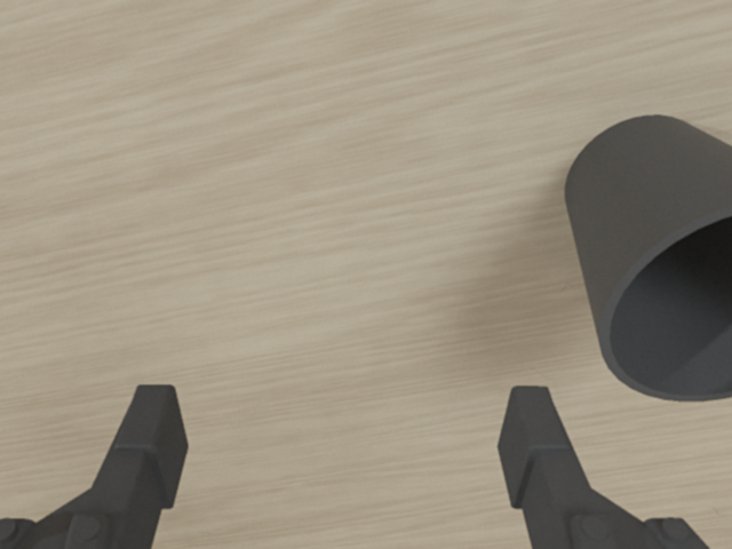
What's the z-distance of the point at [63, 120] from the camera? Approximately 21.1 cm
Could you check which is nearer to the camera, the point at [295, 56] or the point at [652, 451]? The point at [295, 56]
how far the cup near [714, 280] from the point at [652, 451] Approximately 15.3 cm
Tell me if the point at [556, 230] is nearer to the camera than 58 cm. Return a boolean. True
